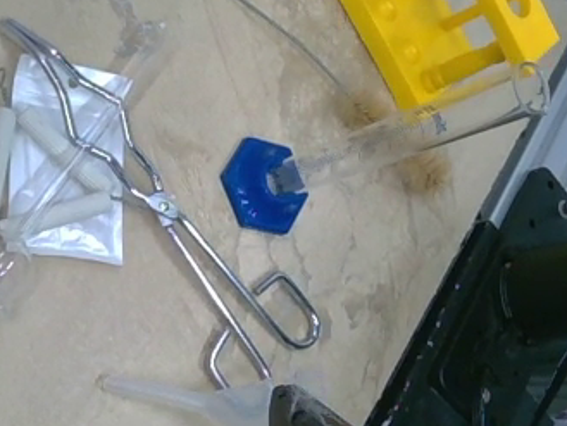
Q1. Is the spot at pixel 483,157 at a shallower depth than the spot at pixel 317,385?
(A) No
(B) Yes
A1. A

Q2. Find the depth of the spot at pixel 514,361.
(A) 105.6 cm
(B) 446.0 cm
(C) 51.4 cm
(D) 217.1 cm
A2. C

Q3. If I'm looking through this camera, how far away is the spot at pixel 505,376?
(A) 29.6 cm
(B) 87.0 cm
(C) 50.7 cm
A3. C

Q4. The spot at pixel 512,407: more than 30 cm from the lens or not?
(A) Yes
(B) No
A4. A

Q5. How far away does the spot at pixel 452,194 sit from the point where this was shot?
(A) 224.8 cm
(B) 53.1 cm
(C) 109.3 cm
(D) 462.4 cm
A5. B

